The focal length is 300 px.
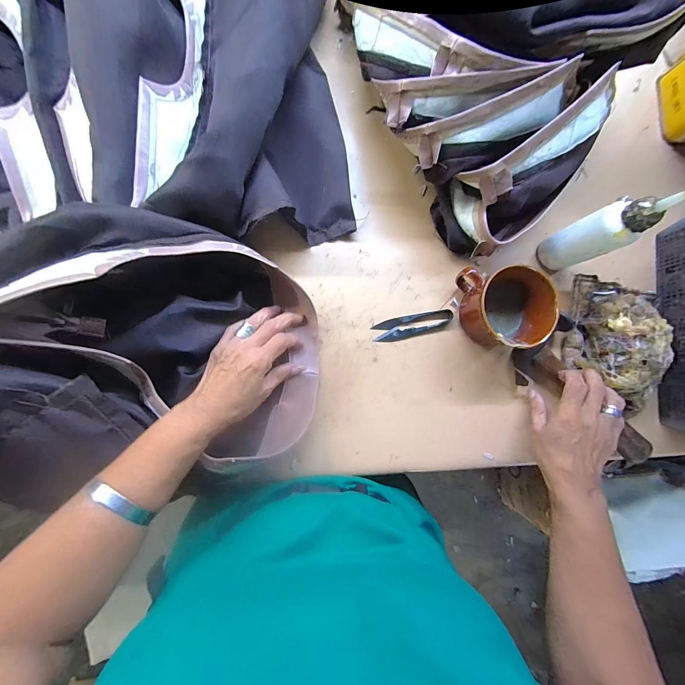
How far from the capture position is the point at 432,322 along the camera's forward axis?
0.364m

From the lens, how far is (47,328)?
0.303 m

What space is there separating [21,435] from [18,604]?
124 millimetres

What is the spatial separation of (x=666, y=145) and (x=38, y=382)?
0.799m

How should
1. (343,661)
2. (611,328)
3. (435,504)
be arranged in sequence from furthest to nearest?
(435,504) → (611,328) → (343,661)

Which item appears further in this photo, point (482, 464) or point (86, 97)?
point (482, 464)

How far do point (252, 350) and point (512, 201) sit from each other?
31.3 cm

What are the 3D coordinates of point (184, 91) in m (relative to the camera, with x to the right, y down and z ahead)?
(-0.167, -0.265, 0.316)

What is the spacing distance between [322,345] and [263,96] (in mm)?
256

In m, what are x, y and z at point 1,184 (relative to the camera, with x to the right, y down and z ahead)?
(-0.340, -0.158, 0.299)

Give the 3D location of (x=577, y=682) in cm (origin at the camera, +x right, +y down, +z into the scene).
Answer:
(20.1, 29.1, 25.6)

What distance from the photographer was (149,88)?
0.291 metres

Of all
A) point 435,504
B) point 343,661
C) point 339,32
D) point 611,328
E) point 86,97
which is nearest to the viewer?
point 343,661

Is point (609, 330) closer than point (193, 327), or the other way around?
point (193, 327)

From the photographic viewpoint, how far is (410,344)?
363 mm

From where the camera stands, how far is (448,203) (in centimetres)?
35.3

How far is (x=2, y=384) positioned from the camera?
0.238 m

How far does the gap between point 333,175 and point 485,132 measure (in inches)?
6.31

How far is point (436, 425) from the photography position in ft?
1.201

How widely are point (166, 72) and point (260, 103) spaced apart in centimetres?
10.8

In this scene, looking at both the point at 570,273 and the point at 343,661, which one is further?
the point at 570,273

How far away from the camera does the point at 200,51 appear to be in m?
0.334

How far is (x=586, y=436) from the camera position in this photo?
12.08 inches
